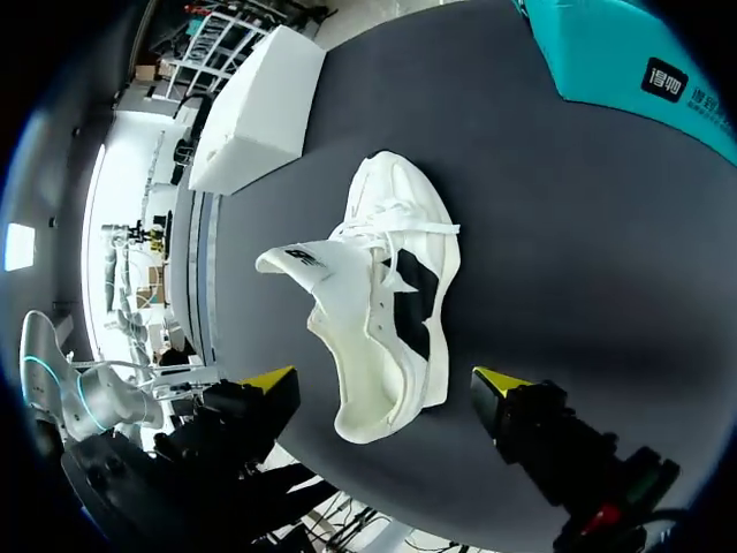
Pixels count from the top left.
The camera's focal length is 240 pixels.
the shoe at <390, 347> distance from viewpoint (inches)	7.0
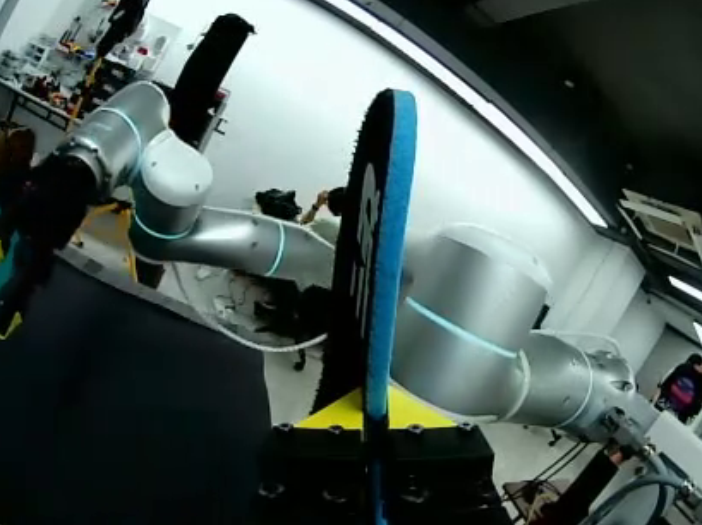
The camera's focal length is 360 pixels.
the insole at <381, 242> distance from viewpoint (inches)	3.4
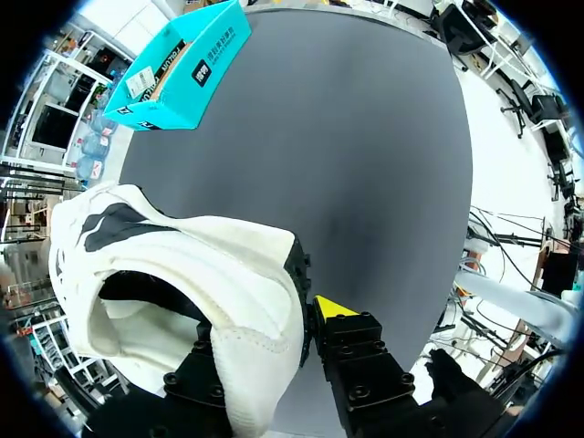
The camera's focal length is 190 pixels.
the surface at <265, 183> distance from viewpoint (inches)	14.5
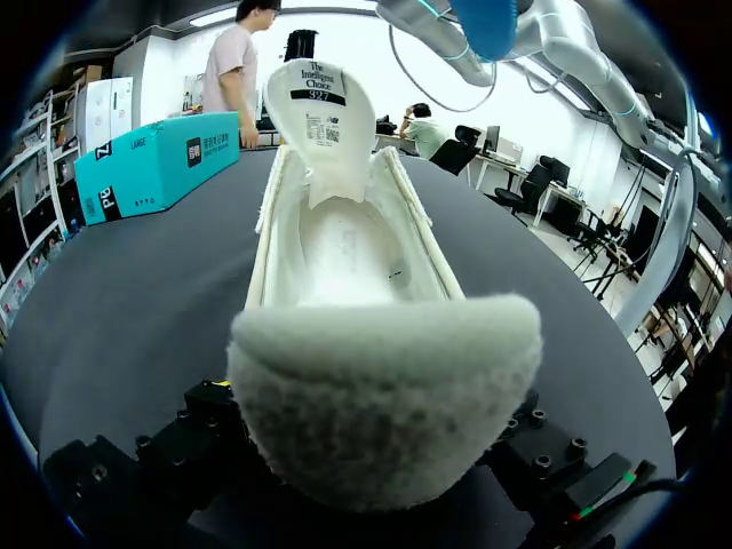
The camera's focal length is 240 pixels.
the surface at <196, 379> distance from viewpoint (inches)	4.5
